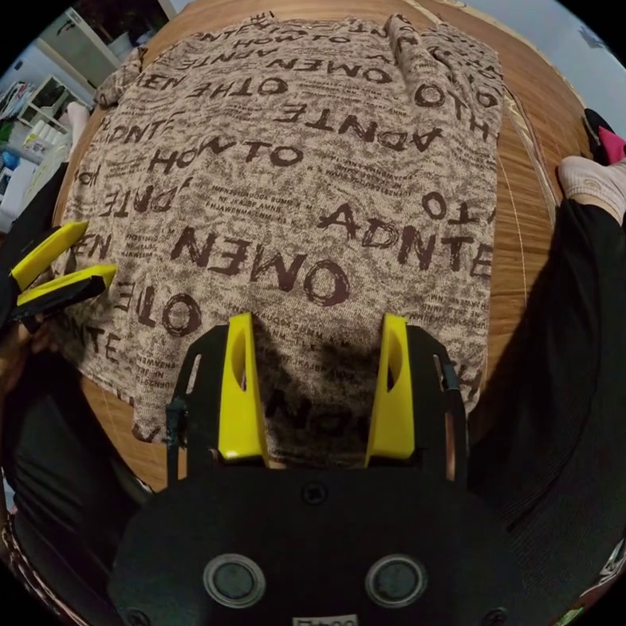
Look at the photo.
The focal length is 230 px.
The surface at (277, 143) is how far from the camera?
=> 7.6 in.
Estimate how far from the lens the surface at (406, 194) is.
=> 6.9 in.
From the viewpoint of this shot, is the surface at (353, 256) under 9.2 in away?
=> Yes.
camera to the surface at (404, 190) distance pls
=> 6.9 in.
